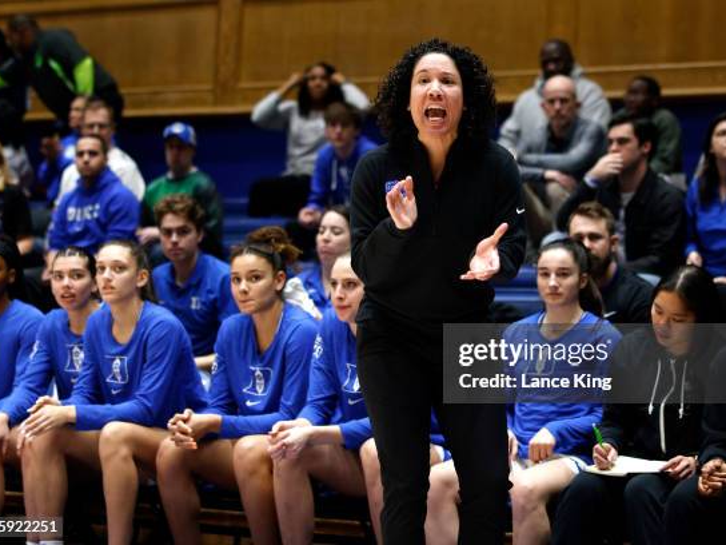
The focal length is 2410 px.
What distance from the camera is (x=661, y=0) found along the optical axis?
11.7 m

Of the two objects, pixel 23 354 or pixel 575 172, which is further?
pixel 575 172

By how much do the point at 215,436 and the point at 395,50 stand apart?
627cm

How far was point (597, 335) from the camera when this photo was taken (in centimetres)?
663

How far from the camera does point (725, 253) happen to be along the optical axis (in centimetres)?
836

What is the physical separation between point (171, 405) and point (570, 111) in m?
3.03

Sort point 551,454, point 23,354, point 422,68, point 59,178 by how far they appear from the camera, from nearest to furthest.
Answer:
point 422,68 → point 551,454 → point 23,354 → point 59,178

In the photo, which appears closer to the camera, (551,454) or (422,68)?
(422,68)

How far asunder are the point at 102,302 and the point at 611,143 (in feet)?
6.56

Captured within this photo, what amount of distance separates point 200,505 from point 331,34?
639 cm

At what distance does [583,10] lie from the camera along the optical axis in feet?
39.7

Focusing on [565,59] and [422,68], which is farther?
[565,59]

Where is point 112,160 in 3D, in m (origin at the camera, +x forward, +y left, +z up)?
(11.25, 1.17, 0.52)

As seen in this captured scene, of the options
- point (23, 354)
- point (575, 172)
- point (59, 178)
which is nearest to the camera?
point (23, 354)

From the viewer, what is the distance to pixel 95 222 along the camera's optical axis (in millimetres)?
10308

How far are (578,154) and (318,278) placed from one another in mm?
1374

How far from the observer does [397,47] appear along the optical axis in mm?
12906

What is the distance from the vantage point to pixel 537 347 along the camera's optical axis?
265 inches

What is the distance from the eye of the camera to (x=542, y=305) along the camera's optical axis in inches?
338

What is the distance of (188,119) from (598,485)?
26.7ft

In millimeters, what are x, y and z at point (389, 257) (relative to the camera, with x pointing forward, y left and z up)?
(4129, -45, 26)

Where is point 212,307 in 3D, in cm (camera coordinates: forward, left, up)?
(887, 55, -13)

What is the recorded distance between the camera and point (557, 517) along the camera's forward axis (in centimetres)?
593
